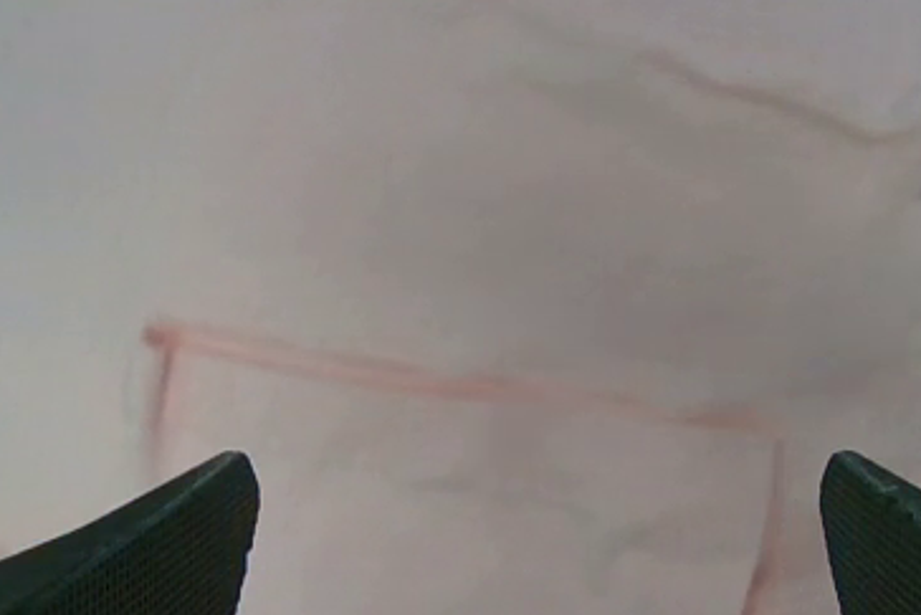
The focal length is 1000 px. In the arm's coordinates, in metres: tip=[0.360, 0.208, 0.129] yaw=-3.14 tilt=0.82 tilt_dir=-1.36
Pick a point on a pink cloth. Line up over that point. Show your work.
Pink cloth: at (540, 120)
Spot straight below the gripper: (637, 390)
Error right in the picture ≈ -0.025 m
Error up in the picture ≈ 0.070 m
Picture right, in the arm's axes = (cos(yaw), sin(yaw)) = (cos(-3.14), sin(-3.14)) = (-1.000, -0.002)
Picture up, in the arm's axes = (-sin(yaw), cos(yaw)) = (0.002, -1.000)
Move = error right × picture right + error up × picture up = -0.025 × (-1.000, -0.002) + 0.070 × (0.002, -1.000) = (0.025, -0.070) m
Target = tip + move = (0.360, 0.208) + (0.025, -0.070) = (0.385, 0.138) m
Length of the move = √(0.025² + (-0.070)²) = 0.074 m
Lined up to begin with (within 0.02 m)? 0.074 ≥ 0.02, so no
